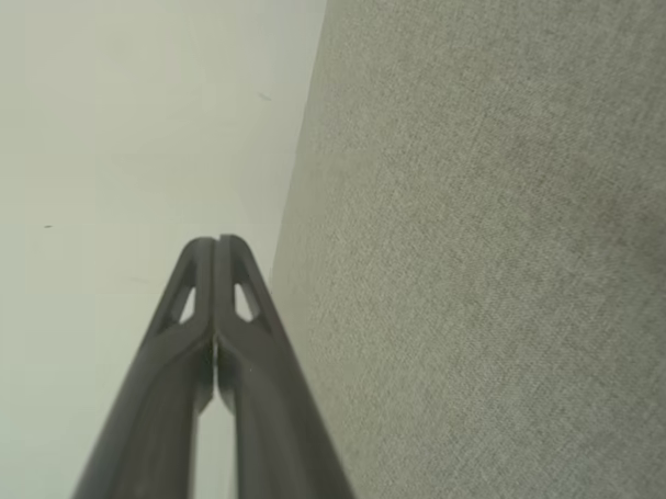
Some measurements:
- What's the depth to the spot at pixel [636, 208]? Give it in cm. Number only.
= 15.8
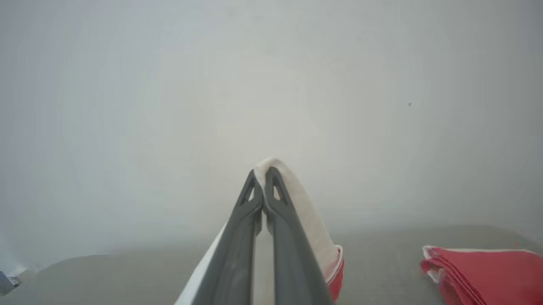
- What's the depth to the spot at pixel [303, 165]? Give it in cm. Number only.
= 48.8
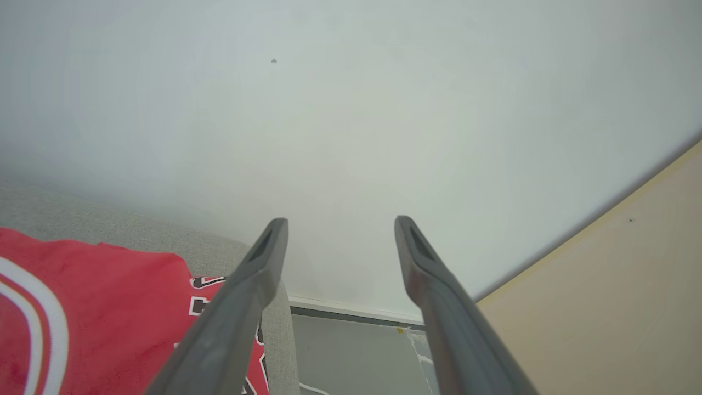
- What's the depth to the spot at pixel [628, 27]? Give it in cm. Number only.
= 40.1
